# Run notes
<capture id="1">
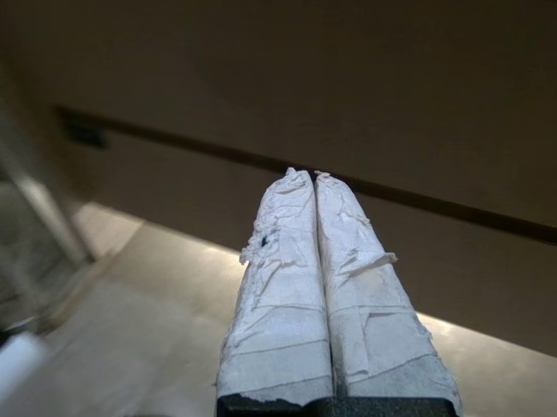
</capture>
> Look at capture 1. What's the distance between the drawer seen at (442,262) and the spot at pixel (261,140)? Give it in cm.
A string stretched from the drawer seen at (442,262) to the spot at pixel (261,140) would measure 31.8 centimeters.
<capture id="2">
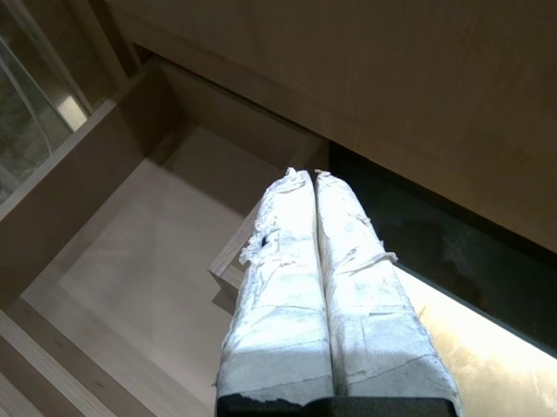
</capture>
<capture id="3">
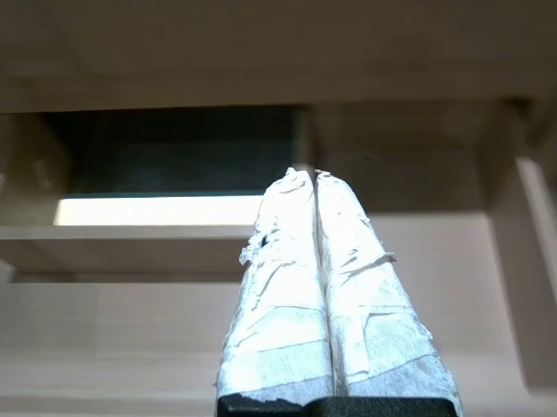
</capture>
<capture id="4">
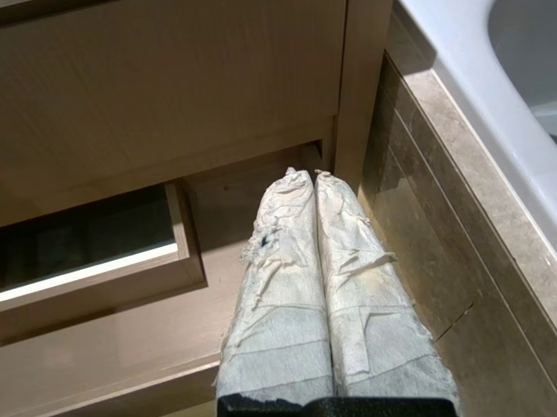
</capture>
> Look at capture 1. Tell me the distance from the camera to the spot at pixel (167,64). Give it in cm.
Along the camera's viewing axis, the spot at pixel (167,64) is 58.6 centimeters out.
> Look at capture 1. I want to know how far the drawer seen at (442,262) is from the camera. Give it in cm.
The drawer seen at (442,262) has a depth from the camera of 65.0 centimeters.
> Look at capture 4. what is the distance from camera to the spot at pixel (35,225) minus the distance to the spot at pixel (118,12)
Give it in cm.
The spot at pixel (35,225) is more remote from the camera than the spot at pixel (118,12) by 45.1 centimeters.
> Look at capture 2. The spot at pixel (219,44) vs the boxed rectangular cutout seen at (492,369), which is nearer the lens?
Checking the spot at pixel (219,44) against the boxed rectangular cutout seen at (492,369), the one with less depth is the spot at pixel (219,44).
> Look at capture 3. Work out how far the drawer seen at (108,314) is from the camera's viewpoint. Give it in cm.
The image puts the drawer seen at (108,314) at a depth of 56.2 centimeters.
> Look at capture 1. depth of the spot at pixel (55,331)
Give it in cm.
Along the camera's viewing axis, the spot at pixel (55,331) is 99.3 centimeters out.
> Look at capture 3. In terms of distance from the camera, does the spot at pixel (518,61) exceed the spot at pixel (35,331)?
nope
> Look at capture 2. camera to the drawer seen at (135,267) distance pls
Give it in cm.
The image puts the drawer seen at (135,267) at a depth of 57.1 centimeters.
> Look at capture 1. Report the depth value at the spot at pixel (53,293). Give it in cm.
In camera coordinates, the spot at pixel (53,293) has a depth of 99.4 centimeters.
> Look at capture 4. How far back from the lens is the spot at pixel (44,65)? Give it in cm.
Measured from the camera, the spot at pixel (44,65) is 46.6 centimeters away.
